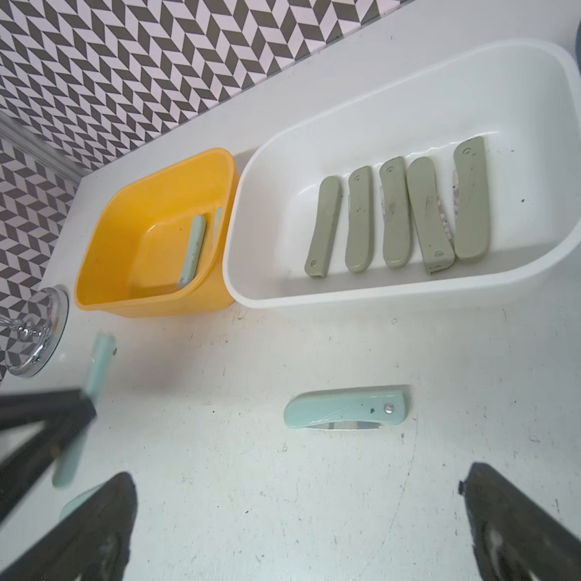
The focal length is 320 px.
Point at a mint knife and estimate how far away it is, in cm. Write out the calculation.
Position in the image: (344, 410)
Edges: (283, 412), (410, 405)
Size in pixels = √((410 - 283)² + (412 - 405)²) = 127 px
Physical size ≈ 9.7 cm
Depth = focal length · physical size / size in pixels = 320 · 9.7 / 127 = 24.4 cm
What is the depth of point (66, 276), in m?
0.613
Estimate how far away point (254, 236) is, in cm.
32.2
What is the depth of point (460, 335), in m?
0.223
